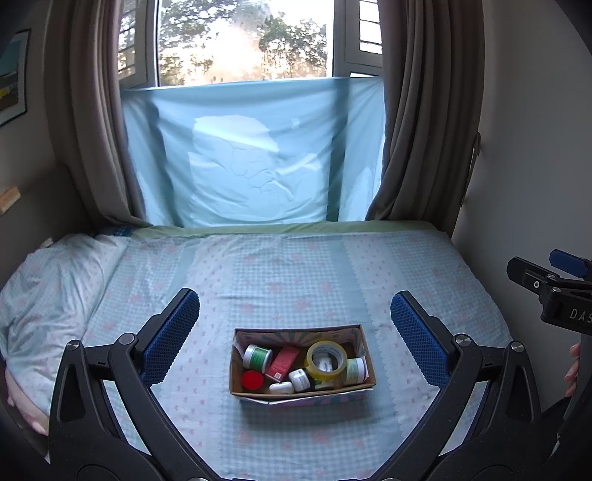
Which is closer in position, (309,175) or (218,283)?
(218,283)

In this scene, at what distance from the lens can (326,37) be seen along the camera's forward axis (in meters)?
0.757

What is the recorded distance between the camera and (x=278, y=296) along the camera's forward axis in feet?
2.302

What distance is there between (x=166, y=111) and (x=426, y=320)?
3.902 ft

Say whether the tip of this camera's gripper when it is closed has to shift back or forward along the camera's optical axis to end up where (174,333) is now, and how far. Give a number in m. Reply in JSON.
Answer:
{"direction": "back", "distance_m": 0.048}

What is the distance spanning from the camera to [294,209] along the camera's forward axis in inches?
49.96

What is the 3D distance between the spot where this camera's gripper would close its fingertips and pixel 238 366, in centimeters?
46.5

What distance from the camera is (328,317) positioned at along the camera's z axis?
2.098ft

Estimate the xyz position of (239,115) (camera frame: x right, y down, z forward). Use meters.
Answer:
(-0.259, -0.510, 0.926)

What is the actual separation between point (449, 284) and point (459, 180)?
1.713 ft

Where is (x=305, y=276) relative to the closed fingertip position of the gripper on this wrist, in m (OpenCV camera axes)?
(0.033, 0.131, 0.635)

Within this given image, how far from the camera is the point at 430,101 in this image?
0.681 m

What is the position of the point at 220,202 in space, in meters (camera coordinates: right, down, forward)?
(-0.416, -0.142, 1.208)

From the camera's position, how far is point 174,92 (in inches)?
31.87

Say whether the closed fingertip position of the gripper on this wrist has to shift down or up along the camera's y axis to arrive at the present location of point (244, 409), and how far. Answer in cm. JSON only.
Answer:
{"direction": "down", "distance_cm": 40.3}

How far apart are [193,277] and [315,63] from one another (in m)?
1.032

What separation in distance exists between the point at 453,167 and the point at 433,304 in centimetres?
67.4

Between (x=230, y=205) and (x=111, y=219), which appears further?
(x=230, y=205)

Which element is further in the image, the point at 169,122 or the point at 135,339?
the point at 169,122

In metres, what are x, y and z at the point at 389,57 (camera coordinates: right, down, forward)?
(0.369, -0.673, 0.657)

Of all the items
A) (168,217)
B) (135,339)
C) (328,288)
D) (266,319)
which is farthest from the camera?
(168,217)

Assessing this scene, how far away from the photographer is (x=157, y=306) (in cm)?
63.0

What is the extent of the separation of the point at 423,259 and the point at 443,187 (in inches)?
17.25

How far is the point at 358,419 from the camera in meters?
0.387

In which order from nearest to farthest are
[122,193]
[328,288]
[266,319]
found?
[266,319] → [328,288] → [122,193]

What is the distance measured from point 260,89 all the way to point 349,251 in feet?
2.572

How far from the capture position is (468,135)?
75.9 centimetres
